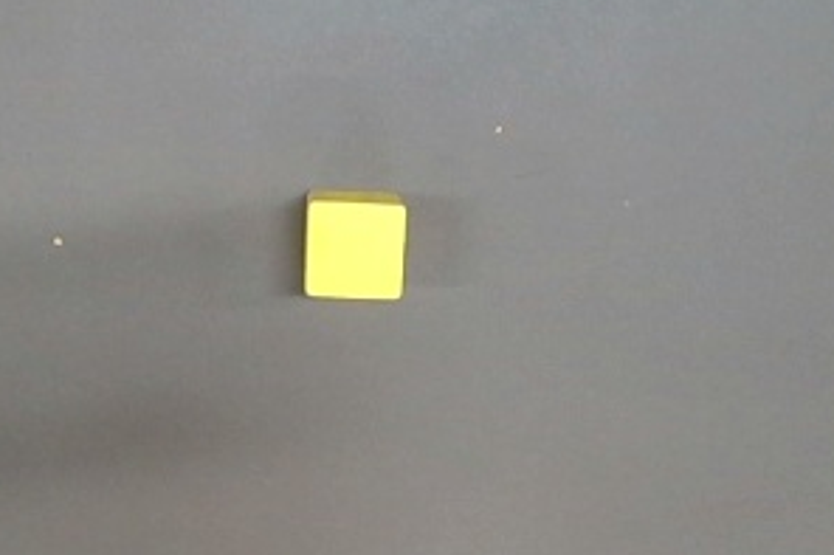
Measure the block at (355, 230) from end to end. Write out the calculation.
Real size: about 5.3 cm
Opposite edges: (355, 192), (355, 297)
Size in pixels = 297 - 192 = 105 px
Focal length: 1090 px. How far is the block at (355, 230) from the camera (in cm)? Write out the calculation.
Distance from the camera = focal length * real size / size in pixels = 1090 * 5.3 / 105 = 55.0 cm
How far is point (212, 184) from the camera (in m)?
0.594
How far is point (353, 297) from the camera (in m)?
0.559
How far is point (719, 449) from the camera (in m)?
0.630
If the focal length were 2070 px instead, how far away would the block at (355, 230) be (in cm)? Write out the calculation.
Distance from the camera = focal length * real size / size in pixels = 2070 * 5.3 / 105 = 104.5 cm
